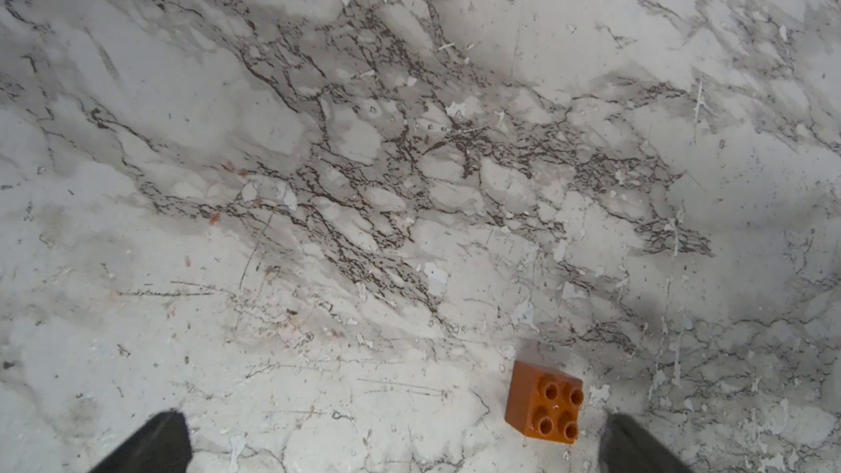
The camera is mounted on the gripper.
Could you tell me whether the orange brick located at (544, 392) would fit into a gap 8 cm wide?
Yes
